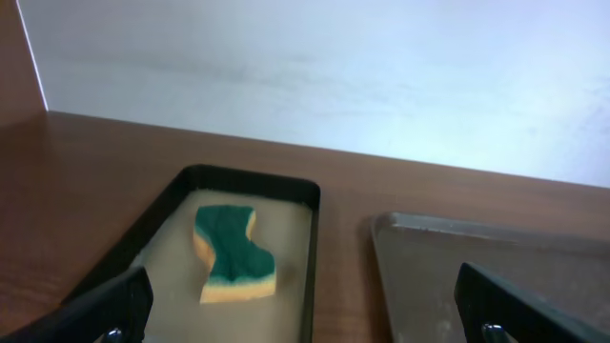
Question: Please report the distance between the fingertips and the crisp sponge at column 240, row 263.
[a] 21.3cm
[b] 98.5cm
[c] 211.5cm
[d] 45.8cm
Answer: [a]

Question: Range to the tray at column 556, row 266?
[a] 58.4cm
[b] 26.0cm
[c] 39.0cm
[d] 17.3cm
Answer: [c]

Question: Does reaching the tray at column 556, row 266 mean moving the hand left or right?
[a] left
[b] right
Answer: [b]

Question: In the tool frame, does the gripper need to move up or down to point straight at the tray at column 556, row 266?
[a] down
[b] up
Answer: [a]

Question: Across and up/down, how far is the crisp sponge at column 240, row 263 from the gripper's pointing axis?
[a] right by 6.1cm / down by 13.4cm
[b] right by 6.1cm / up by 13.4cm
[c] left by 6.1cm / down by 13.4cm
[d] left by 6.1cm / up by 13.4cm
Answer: [c]

